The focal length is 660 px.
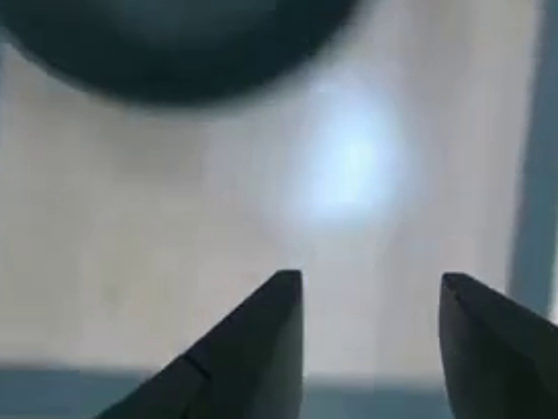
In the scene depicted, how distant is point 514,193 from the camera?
32.3 cm

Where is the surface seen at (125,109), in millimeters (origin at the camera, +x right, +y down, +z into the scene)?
(-66, -44, 288)

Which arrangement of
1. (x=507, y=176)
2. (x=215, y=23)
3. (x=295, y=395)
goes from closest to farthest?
(x=295, y=395)
(x=215, y=23)
(x=507, y=176)

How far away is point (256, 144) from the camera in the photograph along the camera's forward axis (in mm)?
299

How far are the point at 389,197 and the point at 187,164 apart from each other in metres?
0.10

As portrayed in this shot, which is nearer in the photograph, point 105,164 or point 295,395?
point 295,395

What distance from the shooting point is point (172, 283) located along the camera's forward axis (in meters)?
0.30

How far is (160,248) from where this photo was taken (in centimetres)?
29.4

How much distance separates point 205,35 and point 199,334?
131 mm

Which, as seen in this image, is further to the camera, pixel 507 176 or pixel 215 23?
pixel 507 176

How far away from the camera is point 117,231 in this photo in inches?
11.43

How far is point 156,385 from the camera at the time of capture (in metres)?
0.07

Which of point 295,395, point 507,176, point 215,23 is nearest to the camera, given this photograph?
point 295,395

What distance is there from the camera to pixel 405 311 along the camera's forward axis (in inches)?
12.44

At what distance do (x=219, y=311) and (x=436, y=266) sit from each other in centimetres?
10.6

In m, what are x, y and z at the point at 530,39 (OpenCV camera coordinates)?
(0.125, -0.085, 0.320)

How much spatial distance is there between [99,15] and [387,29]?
13.0 cm

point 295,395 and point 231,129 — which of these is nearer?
point 295,395

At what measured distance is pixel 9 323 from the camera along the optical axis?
28.4 centimetres

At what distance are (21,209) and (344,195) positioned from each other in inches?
5.55

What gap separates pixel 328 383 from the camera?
12.25 inches

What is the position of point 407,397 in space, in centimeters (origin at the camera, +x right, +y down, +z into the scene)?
(6.2, 9.0, 31.9)

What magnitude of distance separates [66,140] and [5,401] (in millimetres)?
113
